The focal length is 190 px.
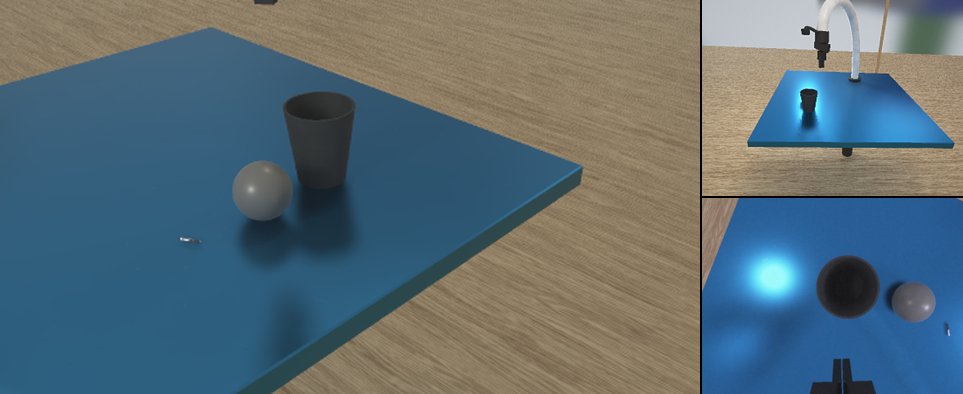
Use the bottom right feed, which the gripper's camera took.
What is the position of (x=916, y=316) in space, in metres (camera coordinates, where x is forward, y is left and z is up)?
(0.289, -0.127, -0.032)

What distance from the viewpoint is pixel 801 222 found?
35.2 cm

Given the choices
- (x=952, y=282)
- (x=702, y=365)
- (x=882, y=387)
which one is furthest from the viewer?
(x=702, y=365)

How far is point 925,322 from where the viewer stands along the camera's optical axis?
34.7 cm

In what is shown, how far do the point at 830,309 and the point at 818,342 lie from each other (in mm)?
123

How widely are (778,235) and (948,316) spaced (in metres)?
0.342

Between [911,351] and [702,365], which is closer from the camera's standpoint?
[911,351]

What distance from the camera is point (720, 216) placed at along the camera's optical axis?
41.39 inches

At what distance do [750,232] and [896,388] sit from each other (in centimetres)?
40.0

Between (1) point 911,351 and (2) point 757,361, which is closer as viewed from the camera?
(1) point 911,351

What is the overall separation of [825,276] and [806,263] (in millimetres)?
89

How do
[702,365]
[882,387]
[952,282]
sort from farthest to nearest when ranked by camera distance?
1. [702,365]
2. [882,387]
3. [952,282]

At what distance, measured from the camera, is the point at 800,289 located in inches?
14.29

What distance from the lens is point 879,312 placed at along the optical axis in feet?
1.159

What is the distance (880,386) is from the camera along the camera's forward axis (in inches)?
14.38

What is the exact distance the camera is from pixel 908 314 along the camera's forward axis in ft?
0.955

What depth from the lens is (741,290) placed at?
37.3 centimetres

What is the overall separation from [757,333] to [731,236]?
19.0 cm

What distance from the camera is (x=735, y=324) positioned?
38.1cm

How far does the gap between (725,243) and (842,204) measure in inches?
9.02

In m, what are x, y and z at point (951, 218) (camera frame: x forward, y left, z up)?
(0.328, -0.205, 0.134)

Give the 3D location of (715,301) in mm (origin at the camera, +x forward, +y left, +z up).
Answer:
(380, 225, -10)
